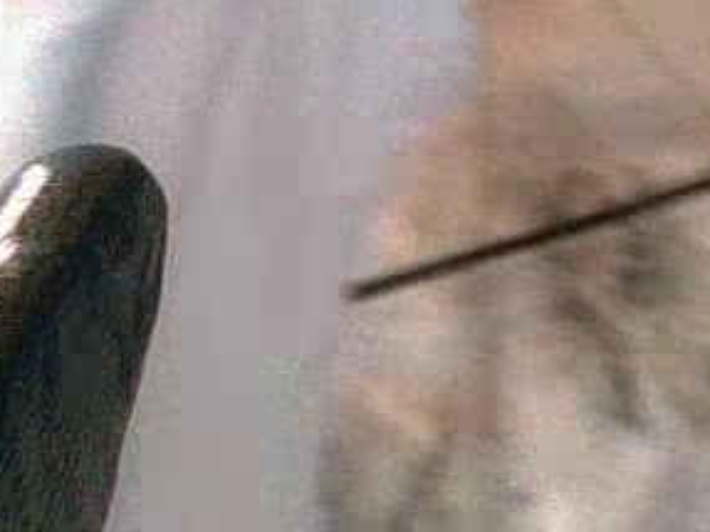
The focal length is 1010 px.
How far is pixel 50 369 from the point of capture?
0.237ft

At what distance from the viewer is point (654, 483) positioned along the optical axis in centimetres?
83.2

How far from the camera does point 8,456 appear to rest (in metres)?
0.067

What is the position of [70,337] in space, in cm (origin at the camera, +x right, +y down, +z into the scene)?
(-2.0, 0.5, 7.5)

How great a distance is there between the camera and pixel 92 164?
0.288 ft

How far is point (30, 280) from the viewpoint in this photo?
0.072m

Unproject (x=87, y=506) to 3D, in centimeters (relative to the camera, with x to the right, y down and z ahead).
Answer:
(-2.1, 1.9, 8.3)

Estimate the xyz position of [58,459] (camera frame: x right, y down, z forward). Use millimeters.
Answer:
(-21, 14, 75)

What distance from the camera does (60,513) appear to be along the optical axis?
0.254ft

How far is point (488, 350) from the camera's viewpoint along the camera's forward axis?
2.984 ft

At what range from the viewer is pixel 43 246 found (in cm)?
7.6

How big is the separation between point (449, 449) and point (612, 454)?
137 millimetres

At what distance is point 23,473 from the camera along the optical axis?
70mm
